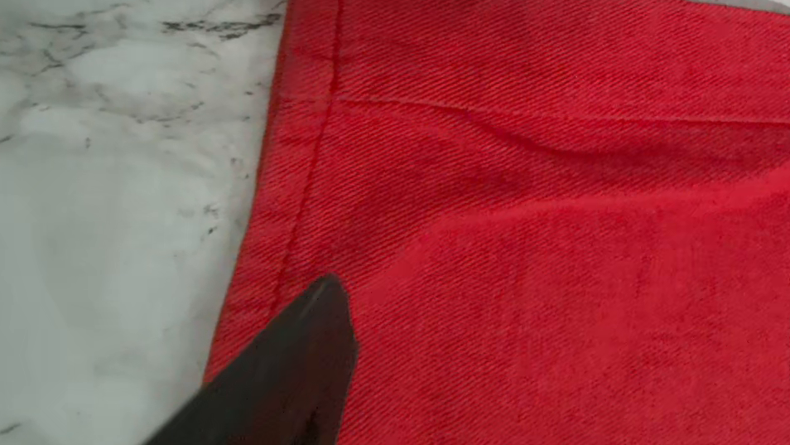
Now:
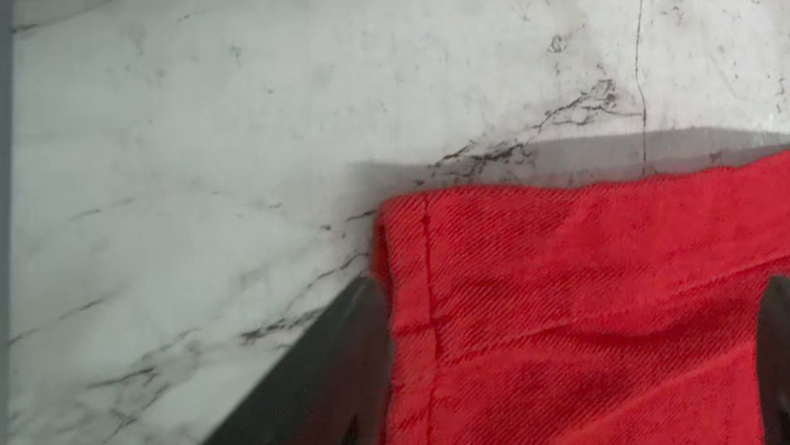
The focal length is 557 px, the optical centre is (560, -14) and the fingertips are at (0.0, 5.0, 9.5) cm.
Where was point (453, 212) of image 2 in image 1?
out of view
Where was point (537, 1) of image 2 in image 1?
out of view
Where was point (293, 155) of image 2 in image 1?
out of view
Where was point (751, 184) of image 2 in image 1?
[709, 29]
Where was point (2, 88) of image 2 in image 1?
out of view
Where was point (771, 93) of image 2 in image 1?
out of view
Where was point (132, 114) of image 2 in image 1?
out of view
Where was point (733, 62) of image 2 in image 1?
out of view
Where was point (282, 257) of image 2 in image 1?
out of view
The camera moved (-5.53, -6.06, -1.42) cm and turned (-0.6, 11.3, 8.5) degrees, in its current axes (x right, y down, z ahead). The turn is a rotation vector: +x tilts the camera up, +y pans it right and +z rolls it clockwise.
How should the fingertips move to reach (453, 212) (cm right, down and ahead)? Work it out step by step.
Same point in image 1: out of view, so can't triangulate
Depth by eye ~ 16.7 cm
Right of the camera ~ -3.2 cm
Down from the camera ~ 6.3 cm
Offset = (right, down, depth) - fingertips = (-3.2, 6.3, 16.7) - (0.0, 5.0, 9.5) = (-3.2, 1.3, 7.2) cm
Between the fingers? no
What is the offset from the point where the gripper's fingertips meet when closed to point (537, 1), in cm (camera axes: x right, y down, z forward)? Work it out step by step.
Same point in image 1: out of view, so can't triangulate
Depth by eye ~ 19.1 cm
Right of the camera = (x - centre x) * depth / focal length = (537 - 560) * 19.1 / 557 = -0.8 cm
Down from the camera = (y - centre y) * depth / focal length = (1 - (-14)) * 19.1 / 557 = 0.5 cm
Offset = (right, down, depth) - fingertips = (-0.8, 0.5, 19.1) - (0.0, 5.0, 9.5) = (-0.8, -4.5, 9.6) cm
Between the fingers? no
